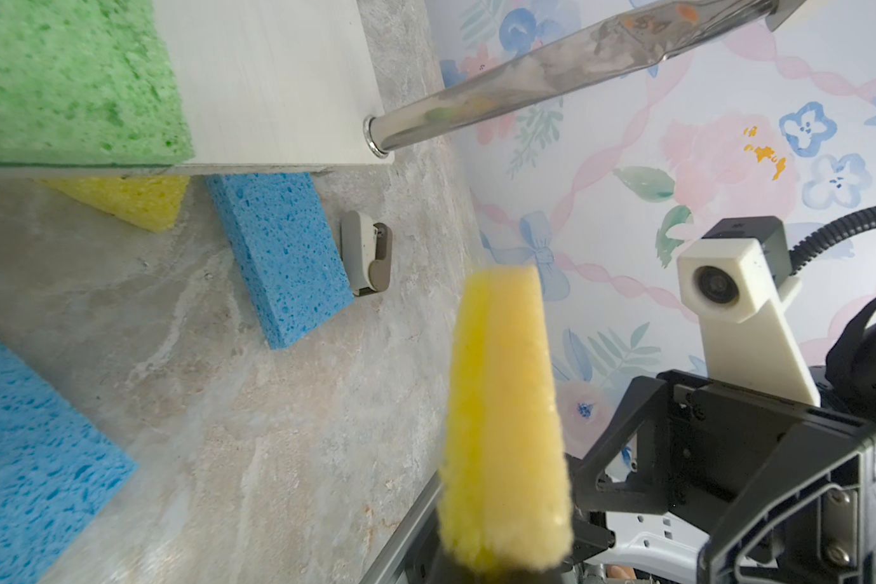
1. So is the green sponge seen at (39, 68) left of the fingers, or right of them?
left
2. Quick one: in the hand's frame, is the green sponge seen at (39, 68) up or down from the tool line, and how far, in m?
up by 0.075 meters
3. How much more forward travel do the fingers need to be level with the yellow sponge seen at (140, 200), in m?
about 0.136 meters
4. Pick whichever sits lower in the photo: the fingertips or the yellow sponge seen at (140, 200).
the fingertips
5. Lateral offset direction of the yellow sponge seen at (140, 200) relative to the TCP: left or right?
left
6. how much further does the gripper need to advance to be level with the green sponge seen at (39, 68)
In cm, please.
about 7.7 centimeters
